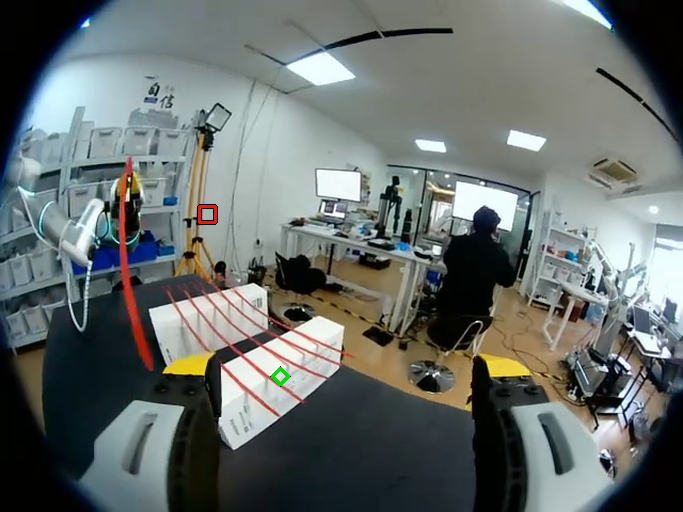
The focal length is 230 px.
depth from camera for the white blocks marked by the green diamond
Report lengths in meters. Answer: 0.27
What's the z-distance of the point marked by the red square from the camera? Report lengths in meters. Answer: 2.18
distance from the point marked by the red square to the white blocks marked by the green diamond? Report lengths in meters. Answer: 2.53
